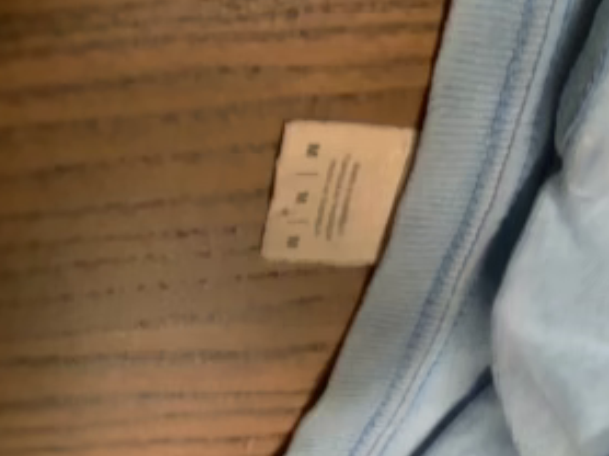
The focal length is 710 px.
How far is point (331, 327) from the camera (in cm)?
14.3
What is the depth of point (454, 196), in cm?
13.3
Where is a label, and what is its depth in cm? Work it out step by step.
Pixel: (342, 161)
Opposite edges: (275, 182), (392, 203)
Apparent size = sqrt((392 - 275)**2 + (203 - 182)**2) = 119 px
Physical size ~ 2.2 cm
Distance from the camera = focal length * physical size / apparent size = 710 * 2.2 / 119 = 13.1 cm
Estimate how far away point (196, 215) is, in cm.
12.1
